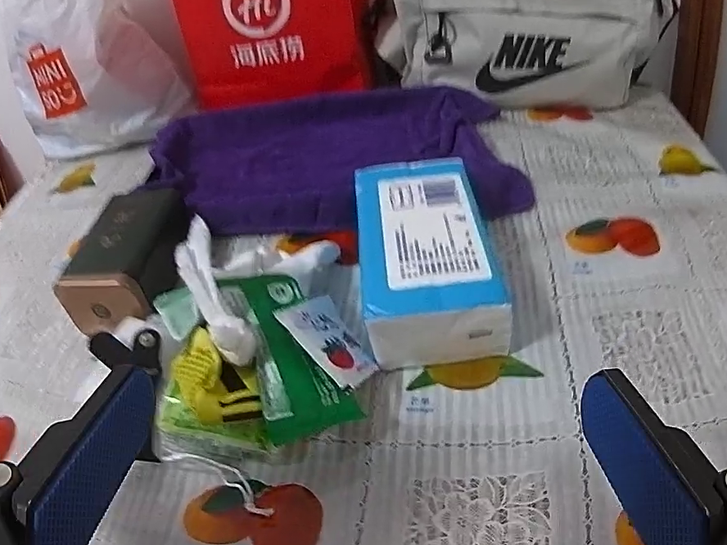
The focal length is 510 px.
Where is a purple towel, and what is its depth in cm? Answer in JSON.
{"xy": [259, 168], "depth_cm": 53.3}
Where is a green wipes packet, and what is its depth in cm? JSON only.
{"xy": [300, 398], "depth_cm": 26.4}
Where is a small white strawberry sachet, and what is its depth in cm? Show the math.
Pixel: (314, 324)
Edges: (299, 304), (366, 379)
Size in pixels = √((366 - 299)² + (379 - 304)²) = 101 px
Real size ≈ 6.3 cm
Distance from the camera = focal length × real size / size in pixels = 510 × 6.3 / 101 = 31.8 cm
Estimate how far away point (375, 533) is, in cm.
23.3
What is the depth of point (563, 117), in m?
0.566
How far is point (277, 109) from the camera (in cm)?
58.9
